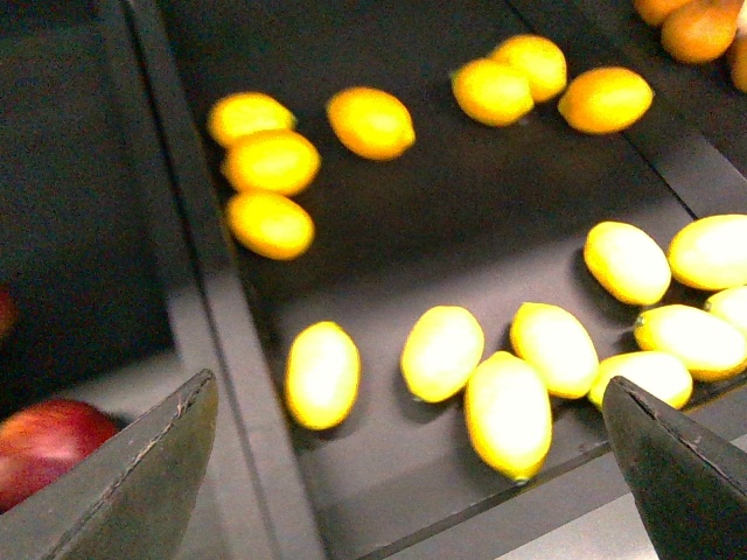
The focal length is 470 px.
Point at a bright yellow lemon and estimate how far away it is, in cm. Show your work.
Pixel: (508, 414)
Edges: (508, 352), (508, 477)
Size in the image = 477 - 352 = 125 px
Physical size ≈ 8.8 cm
Depth = focal length · physical size / size in the image = 470 · 8.8 / 125 = 33.1 cm
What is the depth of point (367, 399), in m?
0.37
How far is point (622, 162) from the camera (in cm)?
52.1
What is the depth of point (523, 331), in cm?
36.2
